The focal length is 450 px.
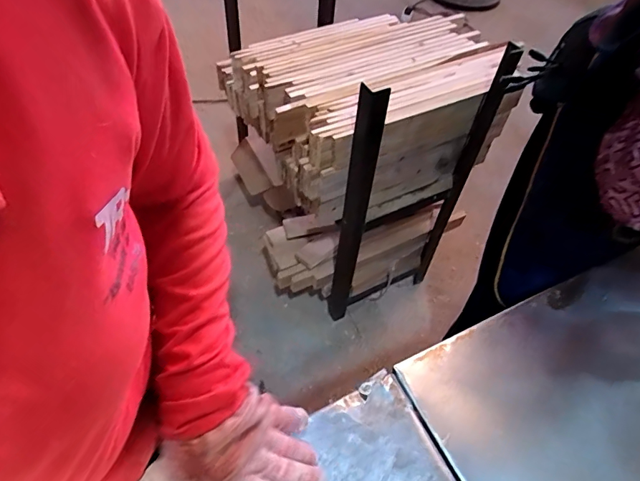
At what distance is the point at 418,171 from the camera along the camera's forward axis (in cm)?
101.2

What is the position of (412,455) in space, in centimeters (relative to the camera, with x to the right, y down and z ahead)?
(9.7, 22.5, 47.3)

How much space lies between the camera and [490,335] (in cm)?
56.3

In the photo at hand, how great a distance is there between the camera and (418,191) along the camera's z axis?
106.0 centimetres

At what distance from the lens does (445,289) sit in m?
1.469

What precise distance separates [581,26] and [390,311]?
93.6cm

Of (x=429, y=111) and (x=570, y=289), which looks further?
(x=429, y=111)

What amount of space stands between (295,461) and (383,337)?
871 mm

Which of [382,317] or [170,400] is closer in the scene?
[170,400]

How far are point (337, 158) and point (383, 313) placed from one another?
62.3 cm

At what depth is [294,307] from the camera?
1.411 meters

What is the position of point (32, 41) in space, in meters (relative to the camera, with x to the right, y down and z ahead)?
(-0.110, -0.076, 0.173)

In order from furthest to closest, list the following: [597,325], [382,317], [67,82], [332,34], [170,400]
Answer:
[382,317], [332,34], [597,325], [170,400], [67,82]

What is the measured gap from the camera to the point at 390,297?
1403 mm

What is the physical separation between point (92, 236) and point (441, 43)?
3.205 ft

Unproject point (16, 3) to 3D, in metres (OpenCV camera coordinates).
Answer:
(-0.113, -0.088, 0.168)

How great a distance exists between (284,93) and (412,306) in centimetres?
75.2

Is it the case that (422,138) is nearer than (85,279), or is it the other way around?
(85,279)

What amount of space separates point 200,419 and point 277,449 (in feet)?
0.291

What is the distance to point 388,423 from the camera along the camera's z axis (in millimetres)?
484

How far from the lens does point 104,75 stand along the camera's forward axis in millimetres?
198

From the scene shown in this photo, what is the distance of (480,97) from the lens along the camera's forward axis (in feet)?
2.892

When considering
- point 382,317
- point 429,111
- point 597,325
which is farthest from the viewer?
point 382,317
